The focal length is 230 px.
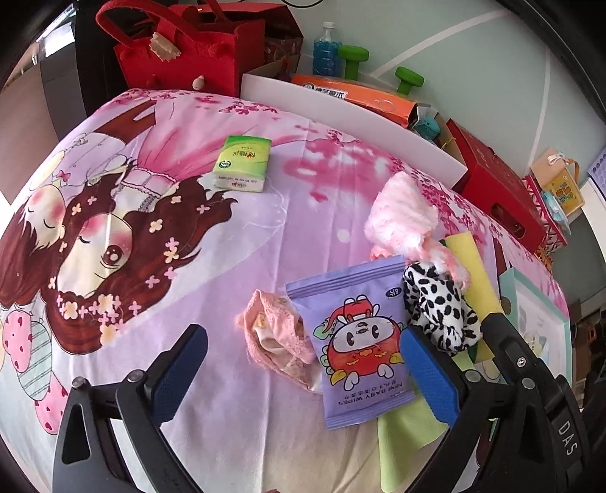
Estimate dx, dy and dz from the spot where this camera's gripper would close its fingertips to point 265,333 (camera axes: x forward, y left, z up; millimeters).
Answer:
(6, 22, -10)

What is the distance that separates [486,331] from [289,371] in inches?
4.76

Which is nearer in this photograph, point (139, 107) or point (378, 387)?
point (378, 387)

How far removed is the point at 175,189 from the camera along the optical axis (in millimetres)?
187

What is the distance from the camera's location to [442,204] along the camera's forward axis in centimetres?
27.7

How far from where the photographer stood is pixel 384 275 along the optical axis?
10.8cm

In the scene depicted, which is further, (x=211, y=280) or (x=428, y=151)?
(x=428, y=151)

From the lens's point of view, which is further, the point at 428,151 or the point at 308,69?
the point at 308,69

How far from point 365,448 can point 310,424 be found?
0.157 feet

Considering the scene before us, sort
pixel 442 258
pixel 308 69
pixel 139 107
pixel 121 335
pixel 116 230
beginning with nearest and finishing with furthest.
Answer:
pixel 442 258 < pixel 121 335 < pixel 116 230 < pixel 139 107 < pixel 308 69

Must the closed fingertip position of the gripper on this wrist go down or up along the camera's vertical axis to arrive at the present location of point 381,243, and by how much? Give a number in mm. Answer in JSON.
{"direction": "up", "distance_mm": 46}

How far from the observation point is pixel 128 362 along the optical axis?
11.4 centimetres

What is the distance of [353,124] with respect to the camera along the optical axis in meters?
0.31

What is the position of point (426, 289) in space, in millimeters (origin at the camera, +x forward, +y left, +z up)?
(92, -55, -12)

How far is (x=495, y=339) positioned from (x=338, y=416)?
10.4 cm

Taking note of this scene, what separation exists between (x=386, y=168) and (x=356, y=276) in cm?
23.3

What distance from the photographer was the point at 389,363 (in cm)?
11.2

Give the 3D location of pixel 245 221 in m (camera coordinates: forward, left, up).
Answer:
(0.188, 0.047, 0.033)

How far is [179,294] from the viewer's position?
14.6 cm

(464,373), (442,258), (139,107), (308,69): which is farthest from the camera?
(308,69)

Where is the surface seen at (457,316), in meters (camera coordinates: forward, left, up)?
(0.081, -0.066, -0.024)

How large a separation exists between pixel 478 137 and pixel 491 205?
0.938 feet

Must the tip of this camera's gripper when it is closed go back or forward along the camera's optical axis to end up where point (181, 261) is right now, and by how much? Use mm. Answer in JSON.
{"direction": "forward", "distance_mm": 28}

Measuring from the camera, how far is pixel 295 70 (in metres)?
0.47

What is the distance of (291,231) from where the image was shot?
19.4 centimetres

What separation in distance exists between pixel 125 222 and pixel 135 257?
0.04m

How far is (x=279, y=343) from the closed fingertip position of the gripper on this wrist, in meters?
0.02
